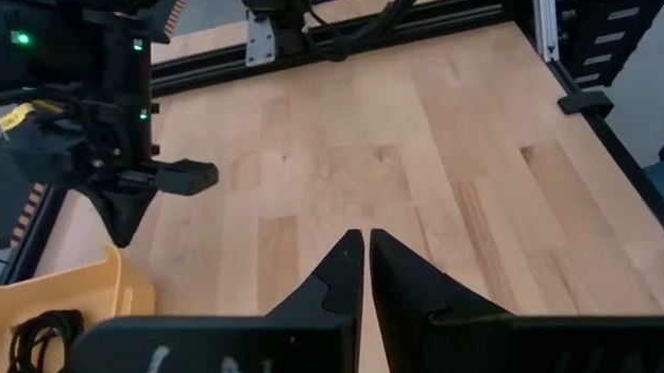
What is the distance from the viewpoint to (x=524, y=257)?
1.114 feet

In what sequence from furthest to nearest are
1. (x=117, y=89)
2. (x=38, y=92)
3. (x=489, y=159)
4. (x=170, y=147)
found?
(x=170, y=147) > (x=489, y=159) > (x=117, y=89) > (x=38, y=92)

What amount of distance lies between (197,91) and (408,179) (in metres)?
0.40

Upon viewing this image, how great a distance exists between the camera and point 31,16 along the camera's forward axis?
0.732 ft

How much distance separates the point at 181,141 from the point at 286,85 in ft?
0.61

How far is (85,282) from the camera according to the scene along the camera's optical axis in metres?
0.38

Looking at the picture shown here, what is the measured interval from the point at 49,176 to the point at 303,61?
1.326 feet

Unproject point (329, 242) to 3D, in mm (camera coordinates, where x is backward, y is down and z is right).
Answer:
(-391, 64, -2)

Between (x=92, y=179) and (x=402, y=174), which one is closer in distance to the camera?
(x=92, y=179)

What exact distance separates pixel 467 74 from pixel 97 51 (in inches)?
17.58

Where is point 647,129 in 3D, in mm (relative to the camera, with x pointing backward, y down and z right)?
(-1267, -216, 1191)

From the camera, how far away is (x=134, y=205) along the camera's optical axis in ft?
1.06

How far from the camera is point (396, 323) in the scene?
0.08m

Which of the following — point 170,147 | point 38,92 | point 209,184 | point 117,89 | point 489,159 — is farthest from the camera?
point 170,147

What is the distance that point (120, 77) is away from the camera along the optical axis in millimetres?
273

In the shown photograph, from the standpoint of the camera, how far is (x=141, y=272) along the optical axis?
41.7cm

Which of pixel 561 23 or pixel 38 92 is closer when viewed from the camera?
pixel 38 92

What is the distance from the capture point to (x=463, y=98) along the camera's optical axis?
47.3 centimetres

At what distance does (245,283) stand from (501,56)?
1.555 ft

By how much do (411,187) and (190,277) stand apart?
280mm

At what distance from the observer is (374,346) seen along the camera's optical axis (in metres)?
0.32

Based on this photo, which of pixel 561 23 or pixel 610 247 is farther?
pixel 561 23

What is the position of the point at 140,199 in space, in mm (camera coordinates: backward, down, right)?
(-320, 12, -177)
